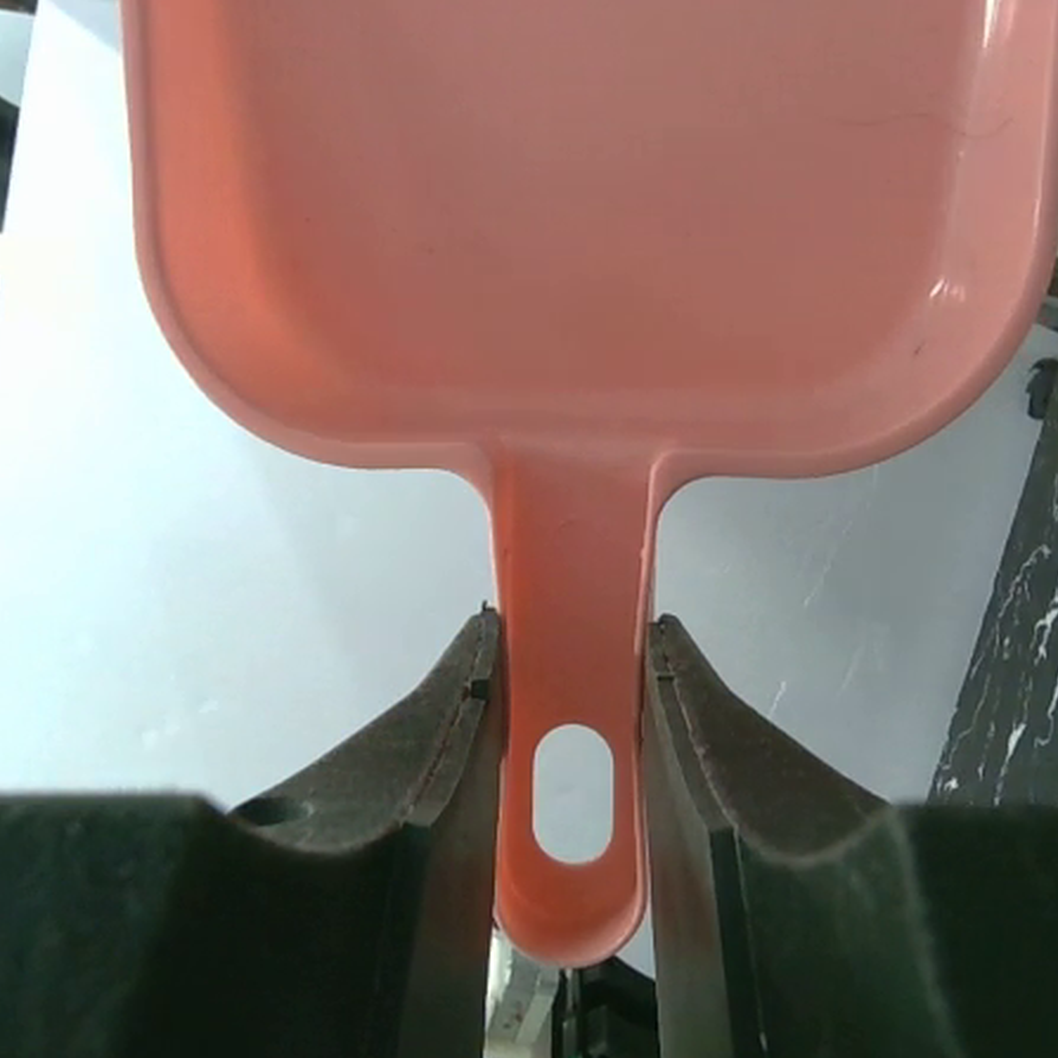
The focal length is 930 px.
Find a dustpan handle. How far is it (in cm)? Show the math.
Location: (573, 519)
Edge pixels: (573, 460), (573, 964)
Apparent span = 964 - 460 = 504 px
Actual span: about 7.9 cm
Depth = focal length * actual span / apparent span = 930 * 7.9 / 504 = 14.6 cm
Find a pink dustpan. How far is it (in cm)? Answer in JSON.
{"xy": [583, 223], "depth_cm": 15.5}
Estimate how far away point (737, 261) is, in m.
0.15
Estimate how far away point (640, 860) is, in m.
0.14
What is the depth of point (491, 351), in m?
0.16
